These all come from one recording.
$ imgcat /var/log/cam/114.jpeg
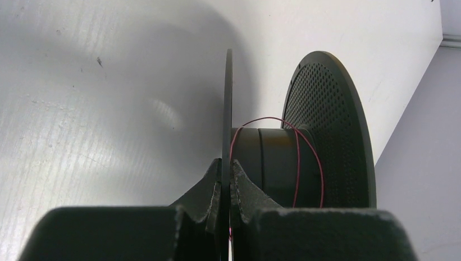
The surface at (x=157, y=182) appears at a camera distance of 25 centimeters.
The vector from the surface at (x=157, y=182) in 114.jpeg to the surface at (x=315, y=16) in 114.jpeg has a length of 28 centimeters.
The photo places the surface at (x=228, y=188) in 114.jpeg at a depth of 10 centimeters.
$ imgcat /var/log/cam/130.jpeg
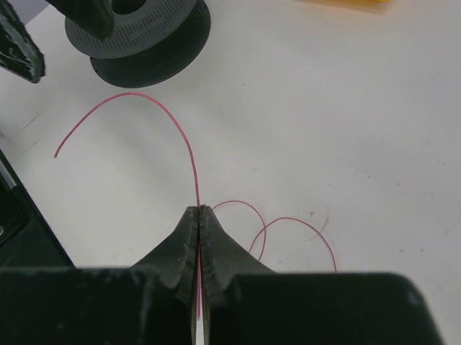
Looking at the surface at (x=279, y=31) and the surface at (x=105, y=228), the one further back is the surface at (x=279, y=31).
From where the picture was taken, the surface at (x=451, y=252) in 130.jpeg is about 30 centimeters away.
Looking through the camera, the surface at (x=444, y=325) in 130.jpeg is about 28 centimeters away.
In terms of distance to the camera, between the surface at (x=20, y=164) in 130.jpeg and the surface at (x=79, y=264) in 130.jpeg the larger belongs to the surface at (x=20, y=164) in 130.jpeg.
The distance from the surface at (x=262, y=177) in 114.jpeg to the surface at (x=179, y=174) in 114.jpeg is 13 centimeters.
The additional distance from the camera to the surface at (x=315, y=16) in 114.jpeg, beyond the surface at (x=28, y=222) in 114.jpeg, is 12 centimeters.
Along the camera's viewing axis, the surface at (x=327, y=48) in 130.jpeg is 41 centimeters out.
